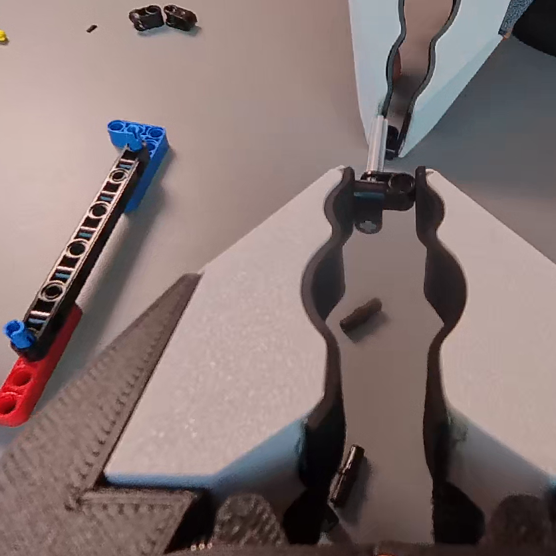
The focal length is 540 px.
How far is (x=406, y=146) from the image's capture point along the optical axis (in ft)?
0.721

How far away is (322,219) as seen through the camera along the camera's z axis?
4.35 inches

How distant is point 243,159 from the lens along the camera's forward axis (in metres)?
0.230

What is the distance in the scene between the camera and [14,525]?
6.9 cm

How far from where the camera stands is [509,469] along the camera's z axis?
64 mm

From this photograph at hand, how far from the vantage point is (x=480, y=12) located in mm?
187

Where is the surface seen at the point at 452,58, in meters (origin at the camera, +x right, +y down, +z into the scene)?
(0.071, -0.088, 0.195)

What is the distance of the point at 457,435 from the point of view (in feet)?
0.227

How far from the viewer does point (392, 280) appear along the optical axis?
19.7 centimetres
